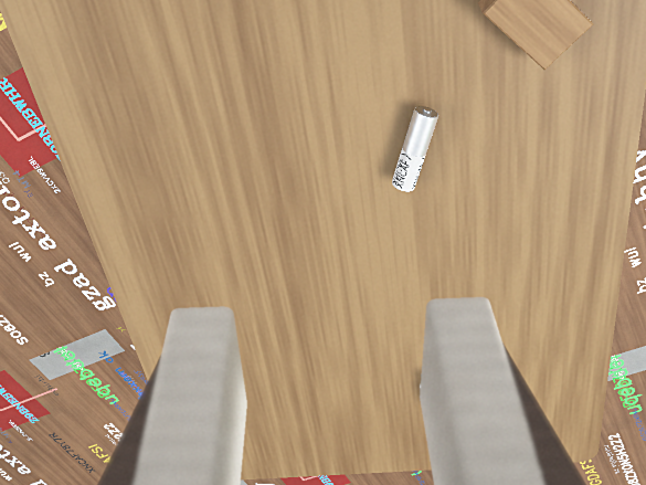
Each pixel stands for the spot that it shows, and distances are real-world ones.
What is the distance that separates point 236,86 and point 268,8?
0.049 m

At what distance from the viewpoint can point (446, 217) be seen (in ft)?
1.469

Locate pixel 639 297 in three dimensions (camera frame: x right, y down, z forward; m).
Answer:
(0.217, 0.038, 0.481)

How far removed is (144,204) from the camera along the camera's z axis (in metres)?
0.451

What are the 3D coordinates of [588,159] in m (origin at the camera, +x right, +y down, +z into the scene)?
(0.158, -0.050, 0.420)

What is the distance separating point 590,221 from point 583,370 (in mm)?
134

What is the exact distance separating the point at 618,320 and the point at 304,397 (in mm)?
239

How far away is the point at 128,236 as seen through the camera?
18.36 inches

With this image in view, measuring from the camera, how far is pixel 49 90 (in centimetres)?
40.7

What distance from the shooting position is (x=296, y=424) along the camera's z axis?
0.568 metres

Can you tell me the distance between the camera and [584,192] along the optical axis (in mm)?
434

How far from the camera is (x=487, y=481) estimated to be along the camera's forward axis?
2.64 inches

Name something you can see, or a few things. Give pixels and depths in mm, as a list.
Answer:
- block (535, 16): 354 mm
- battery (414, 148): 405 mm

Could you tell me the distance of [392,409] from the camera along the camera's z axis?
1.815 feet
